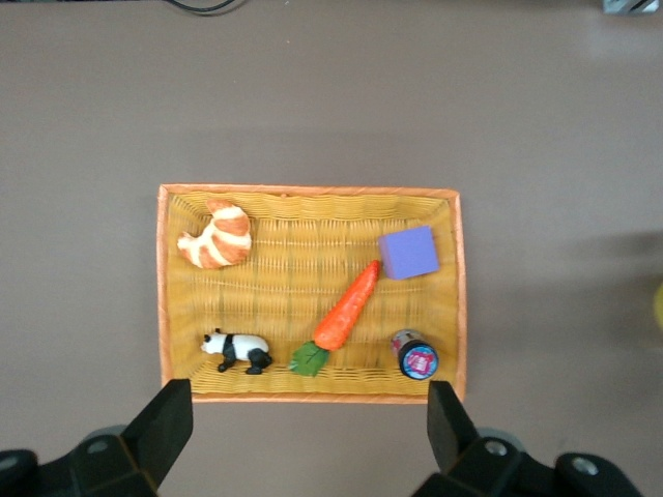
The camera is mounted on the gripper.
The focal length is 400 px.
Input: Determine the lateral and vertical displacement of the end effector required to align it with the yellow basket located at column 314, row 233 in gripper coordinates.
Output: You'd move 0.8 inches left and 2.1 inches up.
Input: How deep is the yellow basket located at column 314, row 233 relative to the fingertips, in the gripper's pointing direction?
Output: 16.7 inches in the pointing direction.
